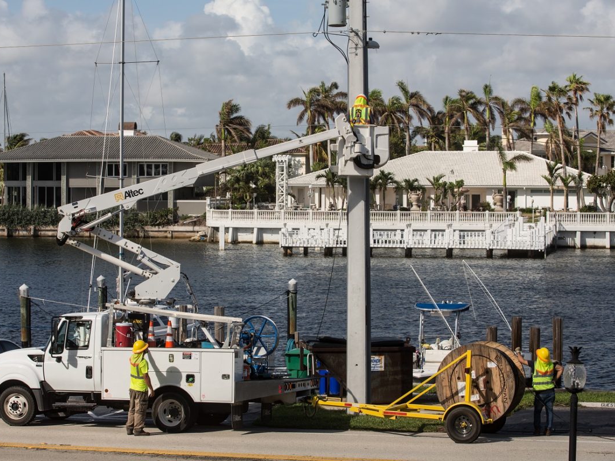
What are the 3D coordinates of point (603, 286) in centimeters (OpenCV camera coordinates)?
(1752, 333, 5252)

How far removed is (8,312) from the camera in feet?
138

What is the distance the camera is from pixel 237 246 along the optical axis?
262ft

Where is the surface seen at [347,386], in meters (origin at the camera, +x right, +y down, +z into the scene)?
(0.78, 3.05, 17.27)

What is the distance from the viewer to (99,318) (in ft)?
54.3

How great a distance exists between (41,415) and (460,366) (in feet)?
28.6

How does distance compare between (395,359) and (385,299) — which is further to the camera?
(385,299)

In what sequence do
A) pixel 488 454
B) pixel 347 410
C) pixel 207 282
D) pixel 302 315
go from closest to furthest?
pixel 488 454 < pixel 347 410 < pixel 302 315 < pixel 207 282

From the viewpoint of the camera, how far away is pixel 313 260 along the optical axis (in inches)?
2727

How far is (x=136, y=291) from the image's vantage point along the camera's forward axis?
811 inches

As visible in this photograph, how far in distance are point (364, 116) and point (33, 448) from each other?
8484mm

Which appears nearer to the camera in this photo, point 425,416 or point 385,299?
point 425,416

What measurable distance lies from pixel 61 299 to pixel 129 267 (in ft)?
90.6

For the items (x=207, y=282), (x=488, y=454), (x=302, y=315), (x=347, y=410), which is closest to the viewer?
(x=488, y=454)

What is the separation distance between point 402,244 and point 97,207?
2106 inches

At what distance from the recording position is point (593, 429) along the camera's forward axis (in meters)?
16.7

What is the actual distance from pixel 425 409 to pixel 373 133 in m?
5.30

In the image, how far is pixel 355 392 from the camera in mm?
17159

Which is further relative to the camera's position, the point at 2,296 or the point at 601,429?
the point at 2,296

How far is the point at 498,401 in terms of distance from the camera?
1550 centimetres

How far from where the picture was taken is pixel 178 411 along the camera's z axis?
16.1m

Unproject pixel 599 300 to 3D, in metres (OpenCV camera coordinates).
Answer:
(15.58, 3.74, 47.33)

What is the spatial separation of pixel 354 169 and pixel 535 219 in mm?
64455
